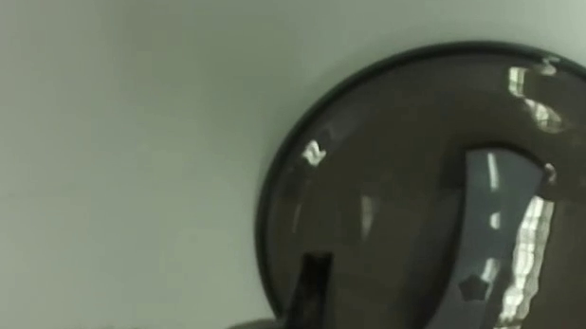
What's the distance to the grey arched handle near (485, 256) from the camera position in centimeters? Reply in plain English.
Estimated at 18.3 cm.
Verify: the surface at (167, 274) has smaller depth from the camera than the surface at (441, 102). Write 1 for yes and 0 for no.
0
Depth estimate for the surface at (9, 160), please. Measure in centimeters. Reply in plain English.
The depth is 19.7 cm.
